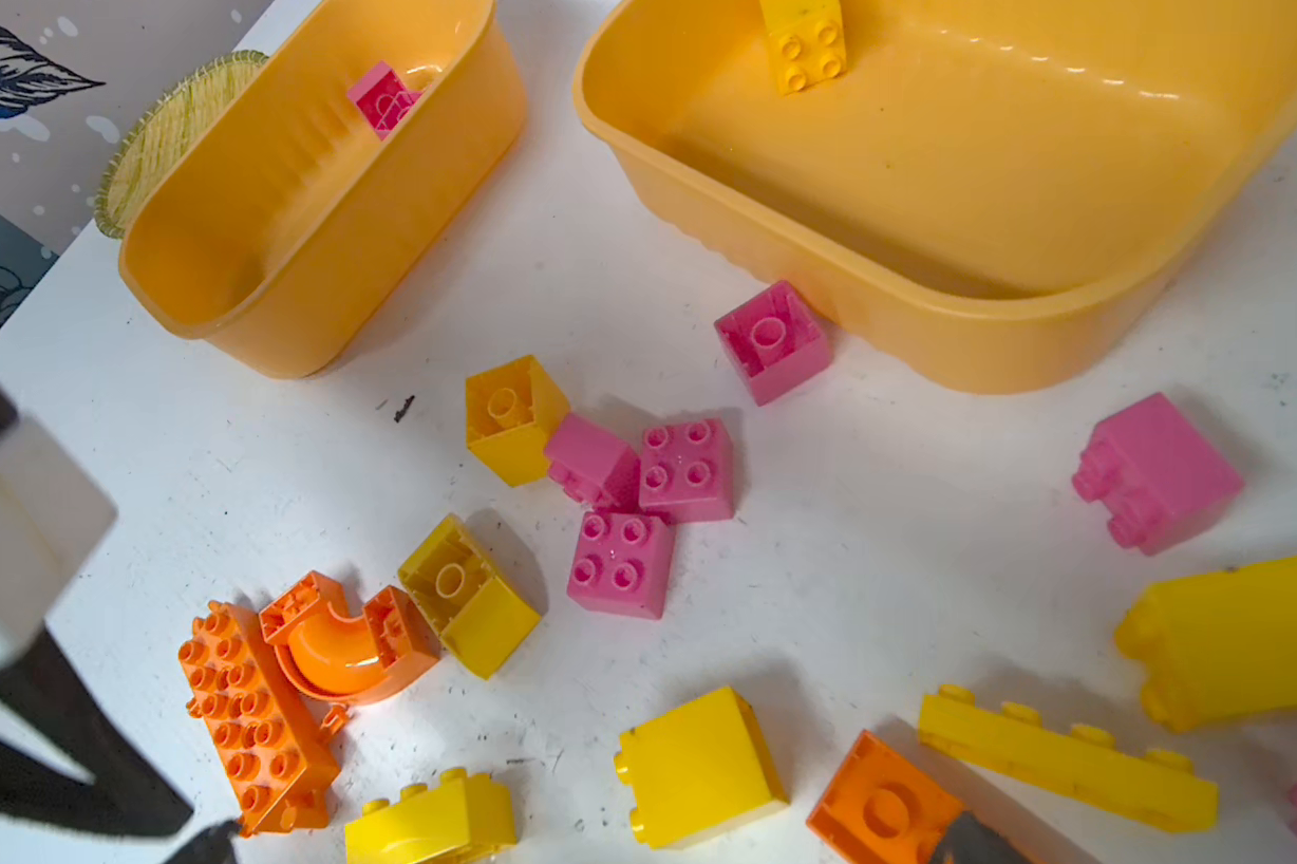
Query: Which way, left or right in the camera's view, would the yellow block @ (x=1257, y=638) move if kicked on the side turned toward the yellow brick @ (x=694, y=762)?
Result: right
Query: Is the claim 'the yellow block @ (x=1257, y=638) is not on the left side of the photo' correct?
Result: yes
